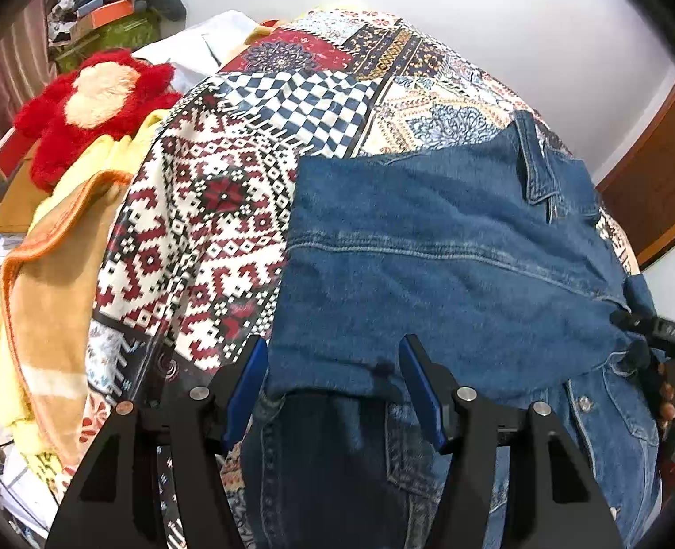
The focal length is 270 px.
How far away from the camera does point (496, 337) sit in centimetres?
15.8

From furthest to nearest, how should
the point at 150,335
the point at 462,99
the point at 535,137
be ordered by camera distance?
the point at 462,99 → the point at 535,137 → the point at 150,335

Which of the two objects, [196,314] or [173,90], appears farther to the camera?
[173,90]

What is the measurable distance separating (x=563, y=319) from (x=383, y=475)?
19.1cm

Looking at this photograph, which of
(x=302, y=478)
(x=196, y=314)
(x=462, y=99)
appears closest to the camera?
(x=302, y=478)

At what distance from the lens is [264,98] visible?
0.226 metres

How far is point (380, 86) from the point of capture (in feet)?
0.885

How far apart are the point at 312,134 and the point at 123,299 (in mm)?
220

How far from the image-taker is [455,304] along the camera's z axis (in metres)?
0.169

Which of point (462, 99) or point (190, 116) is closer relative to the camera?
point (190, 116)

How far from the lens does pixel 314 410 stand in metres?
0.136

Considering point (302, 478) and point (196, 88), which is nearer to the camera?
point (302, 478)

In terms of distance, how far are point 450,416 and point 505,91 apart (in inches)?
30.17

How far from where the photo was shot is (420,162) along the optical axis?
0.224 metres

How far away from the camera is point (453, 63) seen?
1.339ft

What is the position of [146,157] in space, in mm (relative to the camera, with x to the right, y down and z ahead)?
(-137, -84, 146)

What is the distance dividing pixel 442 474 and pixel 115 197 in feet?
0.881

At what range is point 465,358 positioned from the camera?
15.0 cm

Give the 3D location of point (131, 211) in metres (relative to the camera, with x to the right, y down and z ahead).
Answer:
(-0.133, -0.040, 0.135)

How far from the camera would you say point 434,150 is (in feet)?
0.760

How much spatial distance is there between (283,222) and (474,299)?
0.535ft

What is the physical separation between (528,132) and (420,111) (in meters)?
0.130

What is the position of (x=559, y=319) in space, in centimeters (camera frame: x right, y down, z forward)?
(18.6, 3.9, 16.9)
